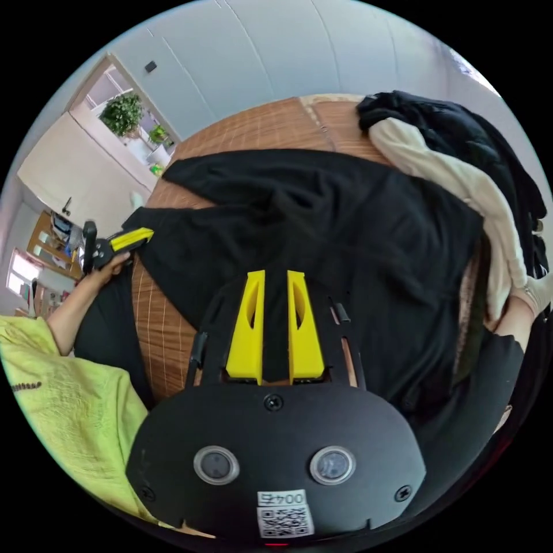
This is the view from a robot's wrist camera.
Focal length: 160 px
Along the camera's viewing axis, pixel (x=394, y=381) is 6.1in out.
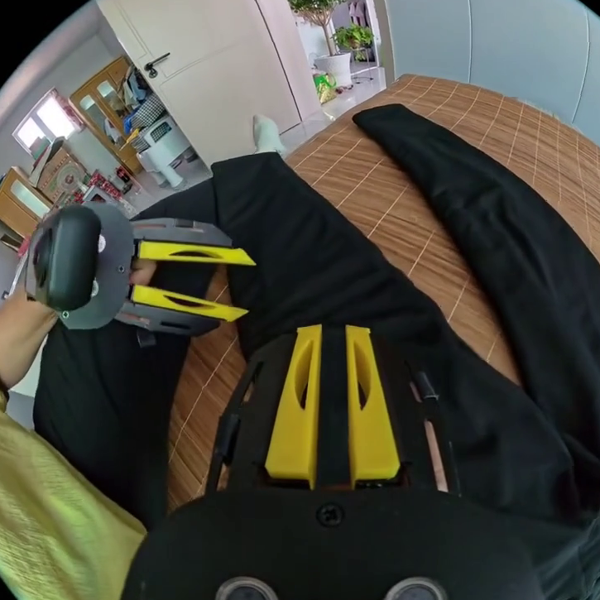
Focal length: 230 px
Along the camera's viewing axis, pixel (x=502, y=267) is 7.1in out.
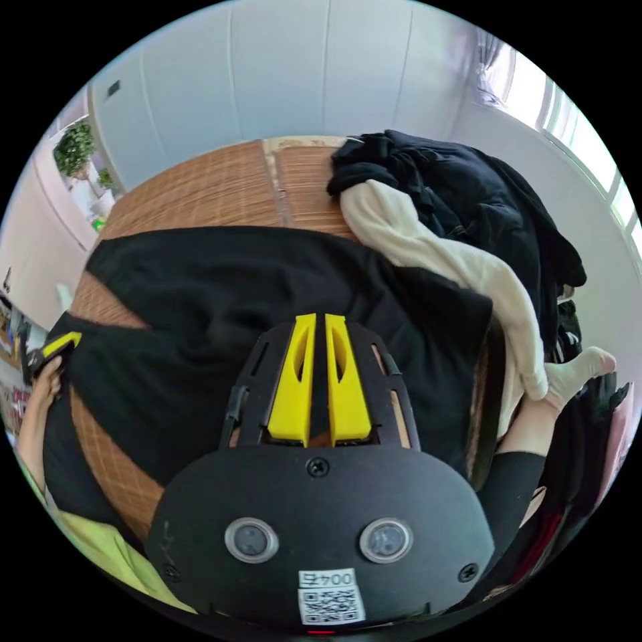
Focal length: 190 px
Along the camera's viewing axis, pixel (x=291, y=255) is 9.9in out.
